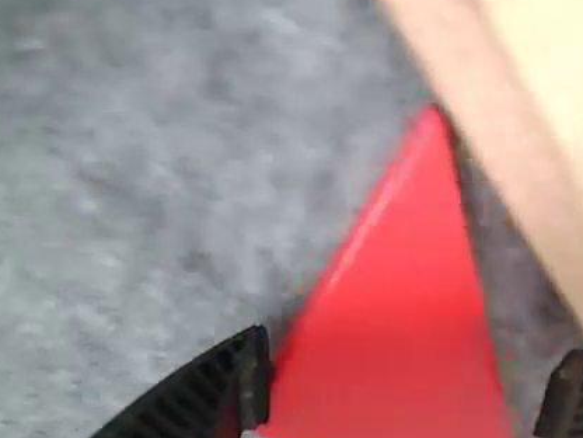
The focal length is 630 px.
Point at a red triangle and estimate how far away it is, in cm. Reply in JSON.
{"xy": [386, 389], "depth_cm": 11.9}
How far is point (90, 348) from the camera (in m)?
0.127
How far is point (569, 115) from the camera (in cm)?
10.8
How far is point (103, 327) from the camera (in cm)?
12.5
